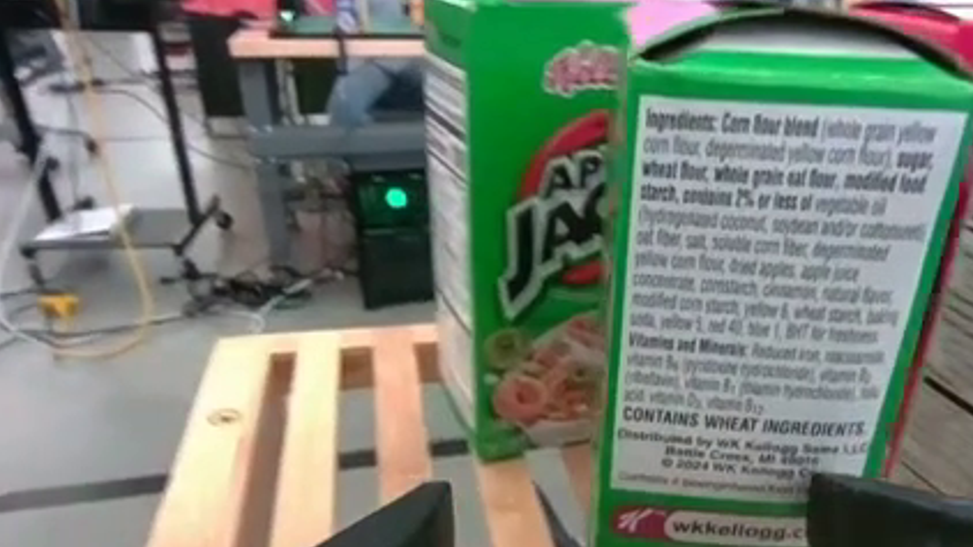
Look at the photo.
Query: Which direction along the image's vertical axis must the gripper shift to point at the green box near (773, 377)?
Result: up
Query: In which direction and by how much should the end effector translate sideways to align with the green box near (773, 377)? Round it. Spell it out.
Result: right by two centimetres
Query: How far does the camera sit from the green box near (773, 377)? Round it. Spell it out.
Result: eleven centimetres
